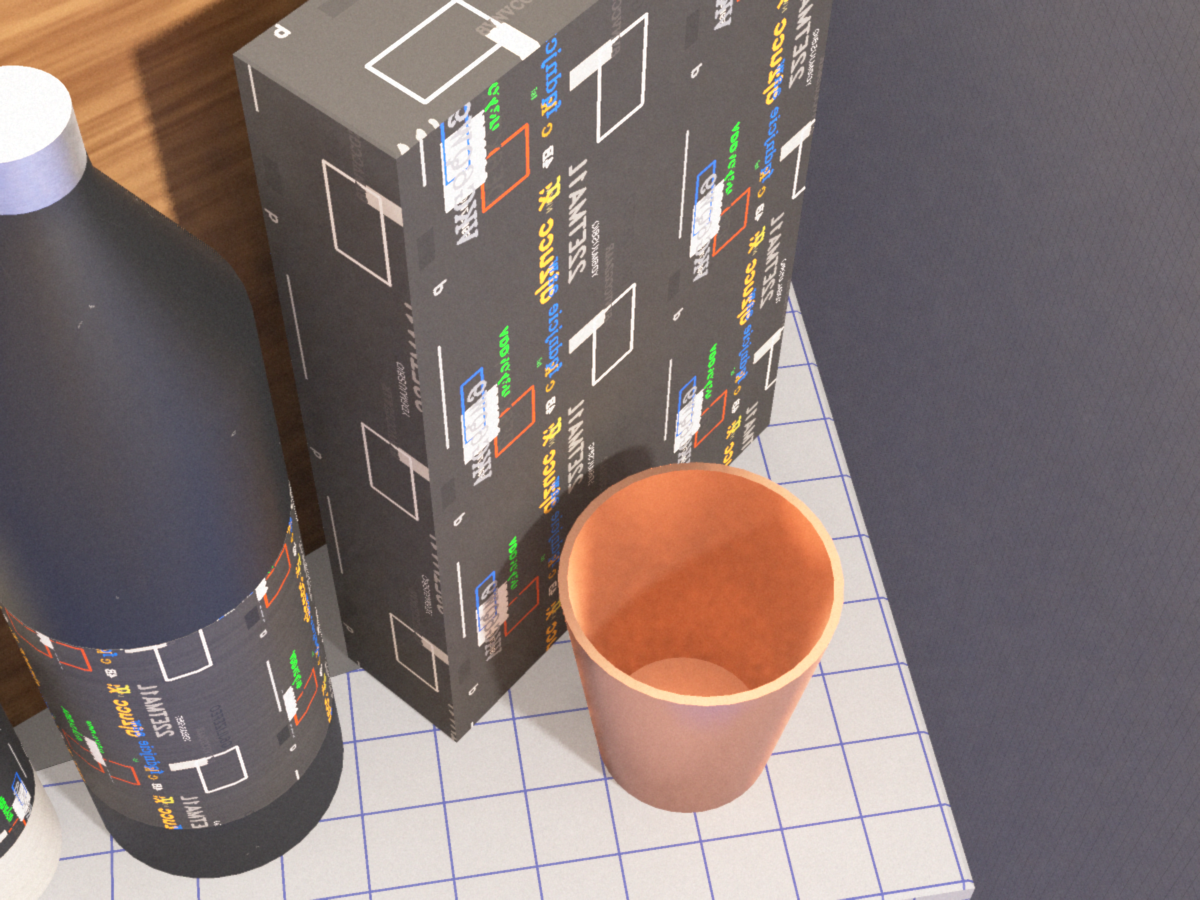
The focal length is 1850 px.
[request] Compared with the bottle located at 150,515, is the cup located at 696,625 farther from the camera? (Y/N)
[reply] Y
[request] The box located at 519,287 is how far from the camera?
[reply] 50.6 cm
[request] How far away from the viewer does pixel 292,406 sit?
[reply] 63.5 cm
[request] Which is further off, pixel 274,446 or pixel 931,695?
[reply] pixel 931,695
